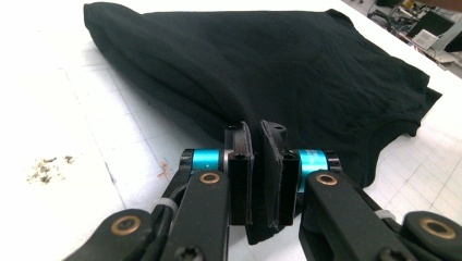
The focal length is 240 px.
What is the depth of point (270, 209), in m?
0.085
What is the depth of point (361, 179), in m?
0.181
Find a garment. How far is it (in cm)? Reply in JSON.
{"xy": [284, 67], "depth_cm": 23.7}
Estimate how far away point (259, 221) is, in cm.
9.0
